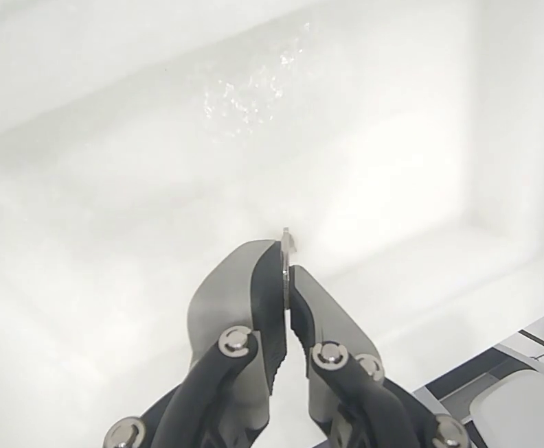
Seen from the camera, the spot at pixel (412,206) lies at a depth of 17.1cm.
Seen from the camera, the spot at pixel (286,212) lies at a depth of 15.3cm.
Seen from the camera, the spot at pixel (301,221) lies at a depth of 15.7cm.
